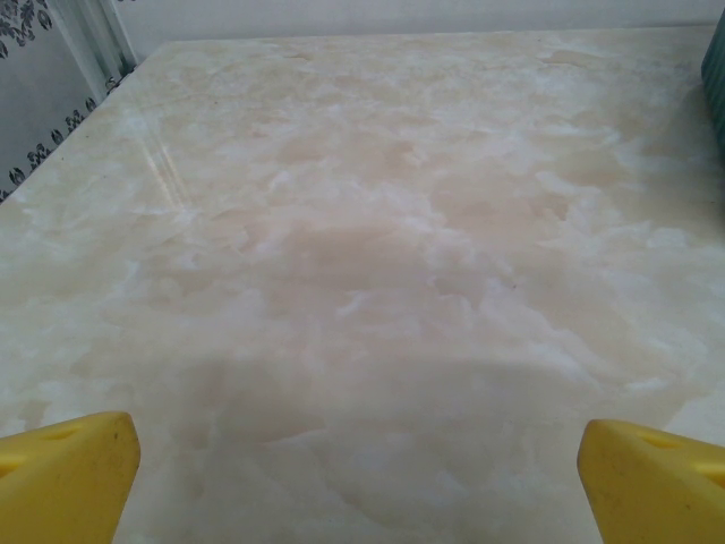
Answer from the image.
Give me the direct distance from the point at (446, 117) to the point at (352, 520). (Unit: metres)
It comes to 0.249 m.

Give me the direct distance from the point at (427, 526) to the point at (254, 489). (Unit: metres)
It comes to 0.059 m.

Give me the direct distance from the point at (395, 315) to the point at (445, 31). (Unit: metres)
It comes to 0.323 m.

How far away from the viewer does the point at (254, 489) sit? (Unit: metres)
Roughly 0.151 m from the viewpoint.

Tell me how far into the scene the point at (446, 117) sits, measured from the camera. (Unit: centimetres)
29.8 cm or so.

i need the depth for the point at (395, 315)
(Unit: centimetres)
Estimated at 19.4 cm.

